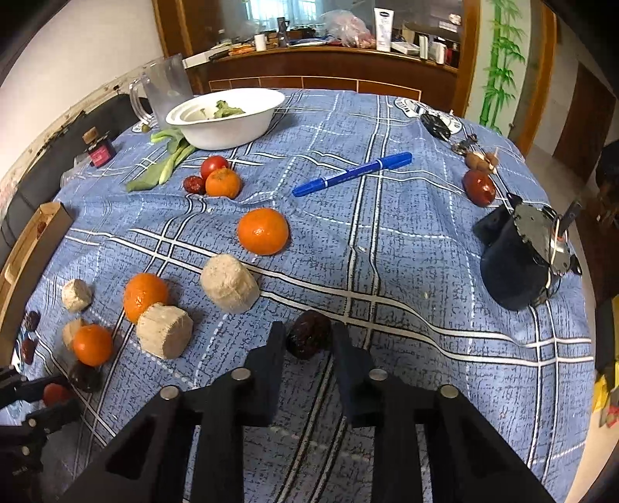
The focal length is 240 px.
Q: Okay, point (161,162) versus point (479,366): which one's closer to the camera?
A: point (479,366)
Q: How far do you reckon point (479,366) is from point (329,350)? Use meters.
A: 0.091 meters
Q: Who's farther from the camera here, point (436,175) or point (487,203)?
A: point (436,175)
